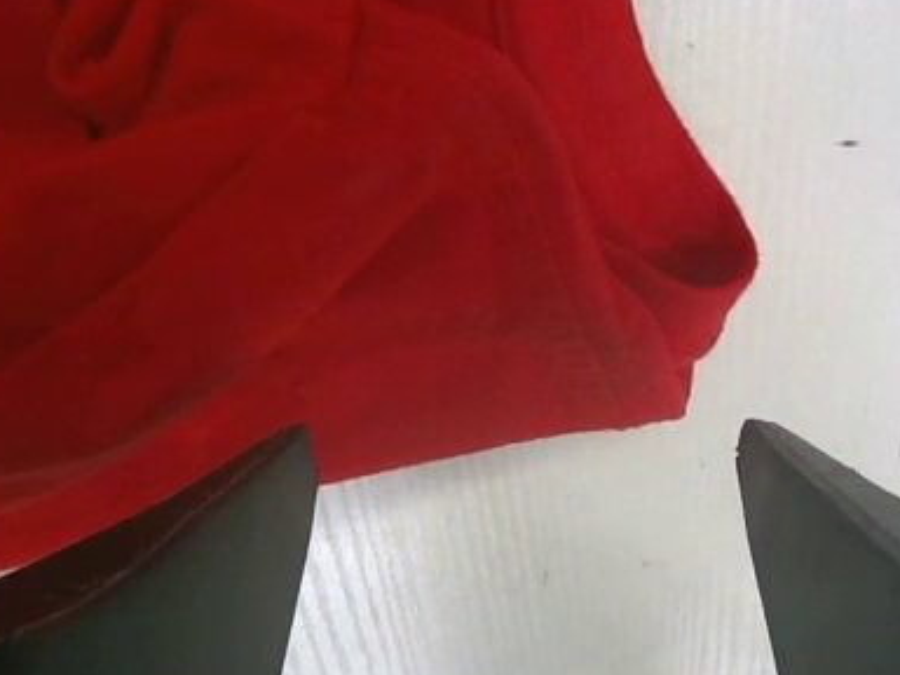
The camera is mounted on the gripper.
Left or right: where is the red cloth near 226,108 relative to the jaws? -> left
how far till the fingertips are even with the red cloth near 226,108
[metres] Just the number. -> 0.023
